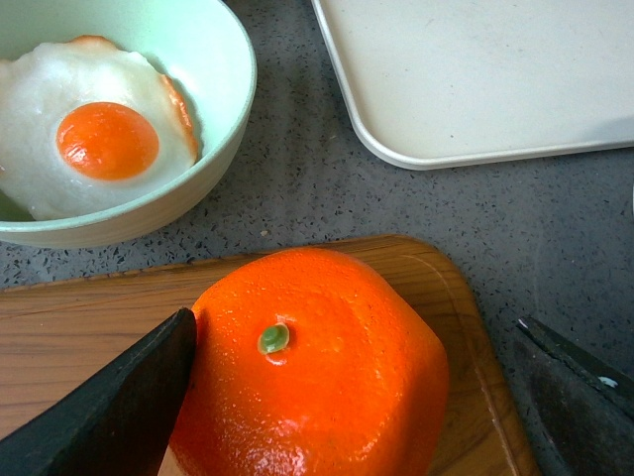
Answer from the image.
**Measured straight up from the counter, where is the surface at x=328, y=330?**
Its height is 68 mm.

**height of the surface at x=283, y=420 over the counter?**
It's 67 mm up.

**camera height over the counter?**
It's 159 mm up.

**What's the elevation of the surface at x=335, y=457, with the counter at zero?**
Its height is 70 mm.

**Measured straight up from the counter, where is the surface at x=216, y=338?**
It's 58 mm up.

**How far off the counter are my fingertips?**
The tips are 61 mm up.

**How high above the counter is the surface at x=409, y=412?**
It's 70 mm up.

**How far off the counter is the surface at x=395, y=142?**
It's 0 mm up.

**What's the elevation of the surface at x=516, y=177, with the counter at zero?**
It's 0 mm up.

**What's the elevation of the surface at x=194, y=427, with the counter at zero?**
It's 57 mm up.

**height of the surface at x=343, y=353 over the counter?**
It's 69 mm up.

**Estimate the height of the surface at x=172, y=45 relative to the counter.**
It's 26 mm up.

